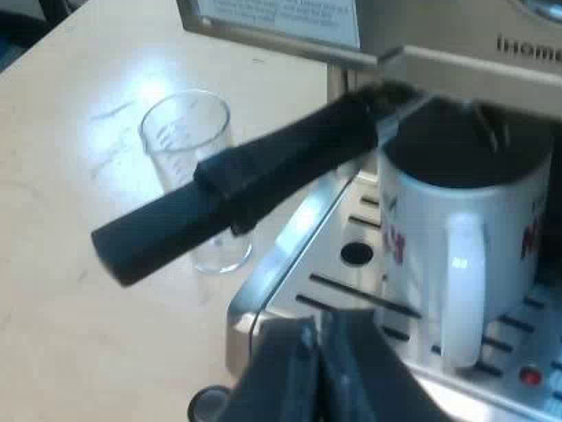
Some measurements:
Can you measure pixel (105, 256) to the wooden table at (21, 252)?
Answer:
0.303 m.
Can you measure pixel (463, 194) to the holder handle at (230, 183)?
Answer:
0.110 m.
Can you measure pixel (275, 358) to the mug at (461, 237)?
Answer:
0.275 m.
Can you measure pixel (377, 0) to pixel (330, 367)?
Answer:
0.205 m.
